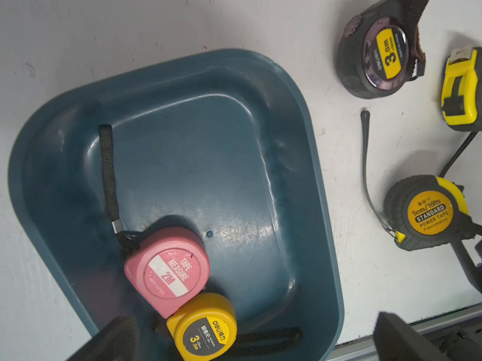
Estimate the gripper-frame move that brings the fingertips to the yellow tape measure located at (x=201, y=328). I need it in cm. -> 3.2 centimeters left / 13.1 centimeters down / 8.1 centimeters forward
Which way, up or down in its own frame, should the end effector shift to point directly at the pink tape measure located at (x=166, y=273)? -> Down
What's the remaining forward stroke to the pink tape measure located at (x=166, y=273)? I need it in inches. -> 3.5 inches
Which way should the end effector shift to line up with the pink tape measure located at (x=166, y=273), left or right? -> Left
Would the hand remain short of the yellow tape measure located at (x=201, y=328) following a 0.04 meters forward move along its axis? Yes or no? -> Yes
